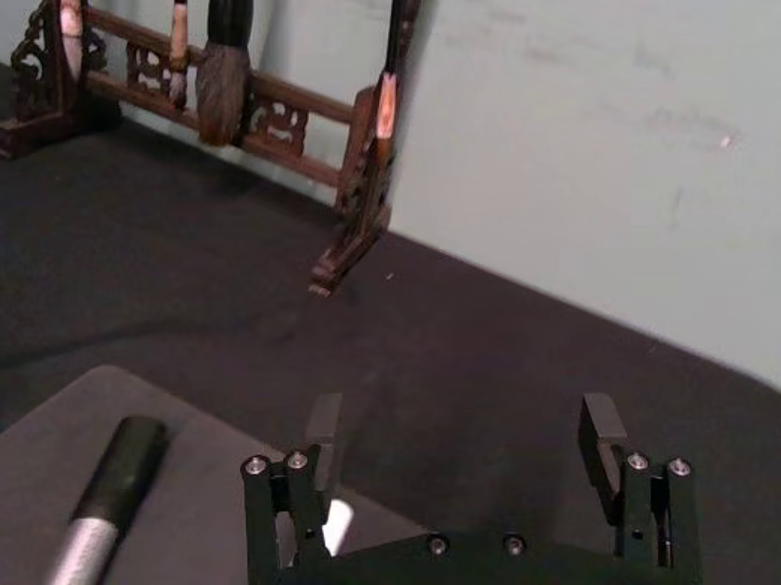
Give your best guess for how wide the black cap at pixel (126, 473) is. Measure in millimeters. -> That'd be about 21 mm.
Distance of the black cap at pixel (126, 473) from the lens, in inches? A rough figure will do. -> The depth is 9 in.
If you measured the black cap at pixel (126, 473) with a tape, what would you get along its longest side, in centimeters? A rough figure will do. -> Probably 4 cm.
